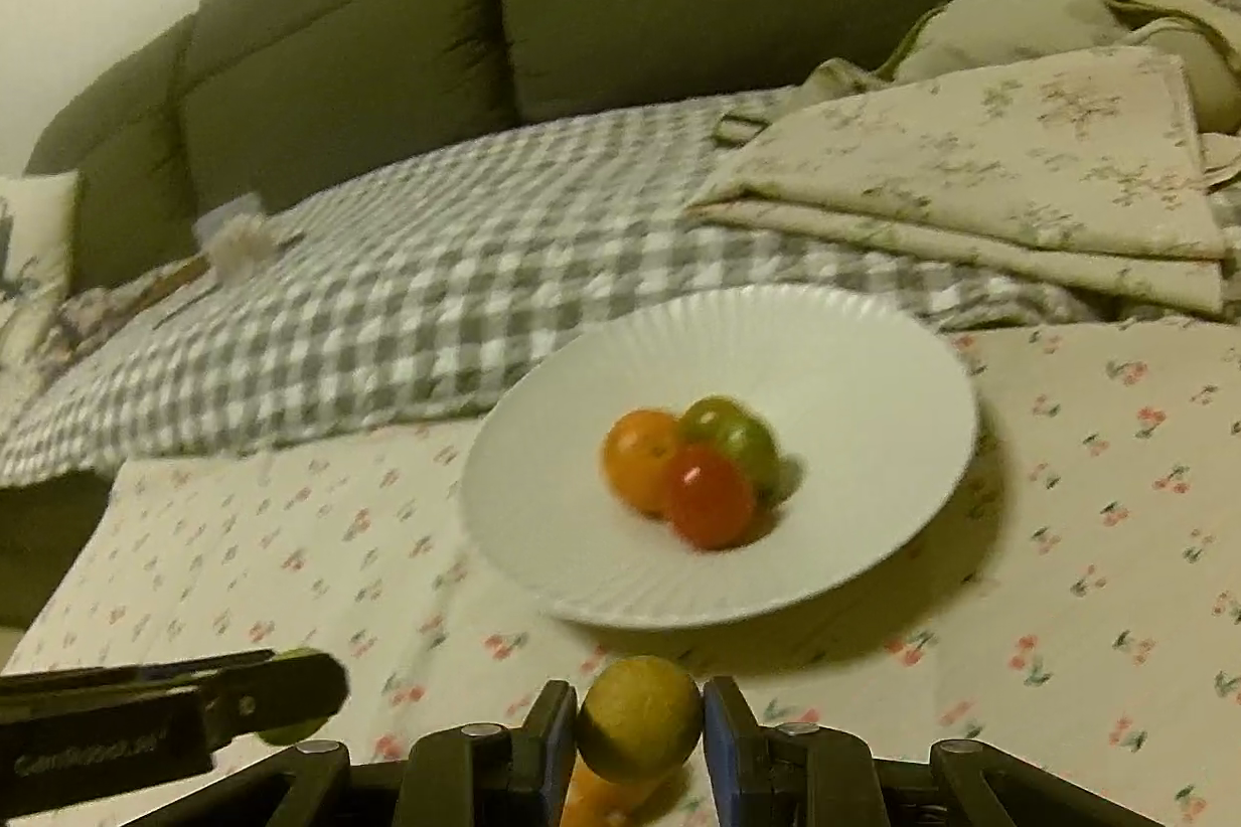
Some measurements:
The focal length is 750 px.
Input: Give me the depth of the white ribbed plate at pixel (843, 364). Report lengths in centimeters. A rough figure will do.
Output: 33 cm
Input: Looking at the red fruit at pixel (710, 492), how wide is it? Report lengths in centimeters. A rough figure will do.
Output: 4 cm
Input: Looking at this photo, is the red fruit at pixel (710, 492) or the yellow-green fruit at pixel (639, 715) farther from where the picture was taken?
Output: the red fruit
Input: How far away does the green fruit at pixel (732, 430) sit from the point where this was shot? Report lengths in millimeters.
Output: 300 mm
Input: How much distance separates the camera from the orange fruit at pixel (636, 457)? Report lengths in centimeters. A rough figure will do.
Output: 30 cm
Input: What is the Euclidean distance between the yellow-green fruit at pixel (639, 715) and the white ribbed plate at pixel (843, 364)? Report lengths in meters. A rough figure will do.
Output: 0.24 m
